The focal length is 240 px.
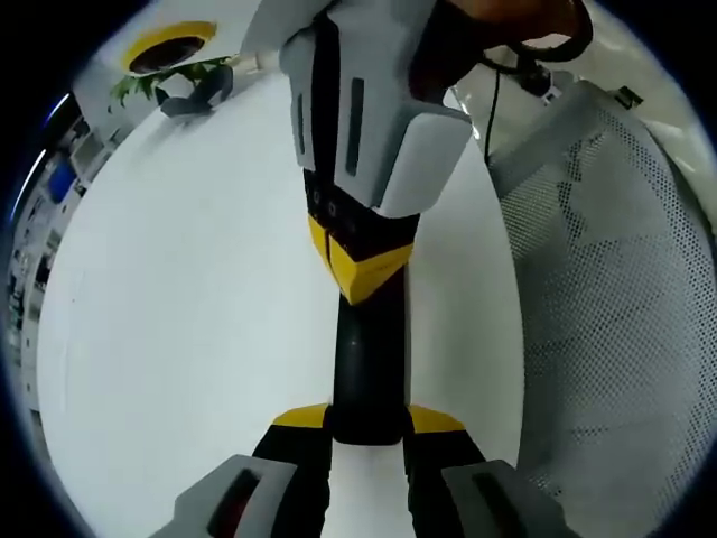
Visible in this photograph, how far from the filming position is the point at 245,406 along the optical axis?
121 millimetres

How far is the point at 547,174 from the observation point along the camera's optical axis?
14.7 centimetres

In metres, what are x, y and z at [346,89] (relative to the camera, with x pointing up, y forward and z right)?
(0.051, 0.045, -0.006)

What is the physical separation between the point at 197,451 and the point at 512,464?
0.716ft

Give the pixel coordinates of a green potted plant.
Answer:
(145, 84)

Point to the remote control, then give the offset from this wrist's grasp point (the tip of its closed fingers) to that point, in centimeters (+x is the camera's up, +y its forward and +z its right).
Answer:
(370, 364), offset (0.9, -0.3, 0.2)

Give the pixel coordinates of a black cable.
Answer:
(496, 91)

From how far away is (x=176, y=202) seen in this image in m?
0.186

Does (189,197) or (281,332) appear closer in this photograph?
(281,332)

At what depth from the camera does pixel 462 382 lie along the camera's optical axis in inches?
5.00

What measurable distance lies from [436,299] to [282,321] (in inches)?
3.86

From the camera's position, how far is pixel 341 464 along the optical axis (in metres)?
0.110

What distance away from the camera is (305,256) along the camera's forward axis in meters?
0.159

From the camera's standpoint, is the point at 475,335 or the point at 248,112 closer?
the point at 475,335

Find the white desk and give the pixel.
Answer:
(179, 304)

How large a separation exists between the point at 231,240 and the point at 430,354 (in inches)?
6.67

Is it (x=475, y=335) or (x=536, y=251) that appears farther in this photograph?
(x=536, y=251)

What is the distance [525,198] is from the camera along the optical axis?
0.567 ft

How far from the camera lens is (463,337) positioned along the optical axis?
13.7 centimetres

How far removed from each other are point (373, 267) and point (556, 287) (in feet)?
0.523

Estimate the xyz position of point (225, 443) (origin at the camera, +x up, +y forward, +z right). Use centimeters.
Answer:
(-10.3, 11.0, -9.6)
